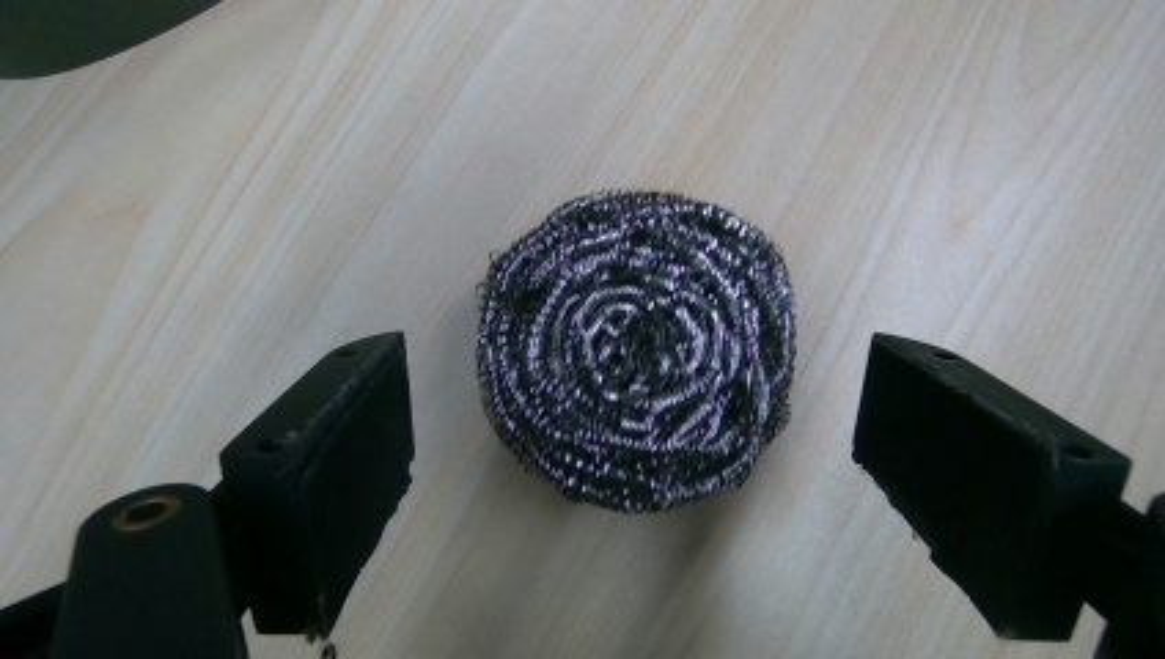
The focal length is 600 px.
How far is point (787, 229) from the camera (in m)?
0.14
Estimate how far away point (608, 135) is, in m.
0.14
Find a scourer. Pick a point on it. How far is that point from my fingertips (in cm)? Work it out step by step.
Where the fingertips would meet: at (633, 369), depth ≈ 11.4 cm
Scourer: at (636, 344), depth ≈ 9.7 cm
Ahead = object depth - fingertip depth = 9.7 - 11.4 = -1.7 cm
Right of the fingertips ≈ -0.1 cm
Down from the fingertips ≈ -0.5 cm
Total distance = sqrt(ahead^2 + right^2 + down^2) = sqrt((-1.7)^2 + (-0.1)^2 + (-0.5)^2) = 1.8 cm
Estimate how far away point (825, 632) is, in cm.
12.8
